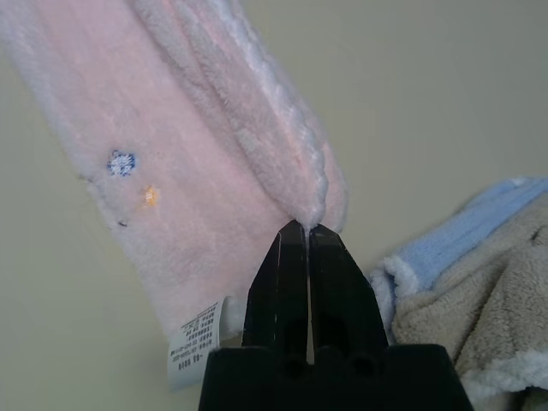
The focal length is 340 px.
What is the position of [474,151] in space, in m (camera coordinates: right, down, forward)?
(0.152, -0.041, 0.244)

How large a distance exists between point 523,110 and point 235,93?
268 millimetres

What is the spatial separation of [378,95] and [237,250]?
0.150m

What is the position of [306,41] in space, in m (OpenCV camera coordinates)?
(0.024, -0.107, 0.215)

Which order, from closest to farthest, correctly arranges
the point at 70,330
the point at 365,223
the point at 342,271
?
the point at 342,271 → the point at 70,330 → the point at 365,223

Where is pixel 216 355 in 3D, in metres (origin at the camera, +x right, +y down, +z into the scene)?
(-0.010, 0.029, 0.066)

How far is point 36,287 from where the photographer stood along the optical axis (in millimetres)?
131

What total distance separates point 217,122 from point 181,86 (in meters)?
0.025

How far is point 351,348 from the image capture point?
0.231ft

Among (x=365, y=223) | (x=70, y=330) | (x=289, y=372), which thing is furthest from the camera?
(x=365, y=223)

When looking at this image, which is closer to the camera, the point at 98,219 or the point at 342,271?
the point at 342,271

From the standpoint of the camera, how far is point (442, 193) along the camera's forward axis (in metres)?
0.221

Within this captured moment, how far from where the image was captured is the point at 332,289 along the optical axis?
0.290ft

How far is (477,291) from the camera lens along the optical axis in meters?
0.137

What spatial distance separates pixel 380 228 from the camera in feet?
0.642

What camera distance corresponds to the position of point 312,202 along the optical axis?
136 mm

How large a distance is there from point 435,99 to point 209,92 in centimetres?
17.6

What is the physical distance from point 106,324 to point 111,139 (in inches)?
3.08

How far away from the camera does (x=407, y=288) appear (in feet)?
0.481

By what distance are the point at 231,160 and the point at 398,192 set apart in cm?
11.2

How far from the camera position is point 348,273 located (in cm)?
9.5

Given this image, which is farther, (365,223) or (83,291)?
(365,223)
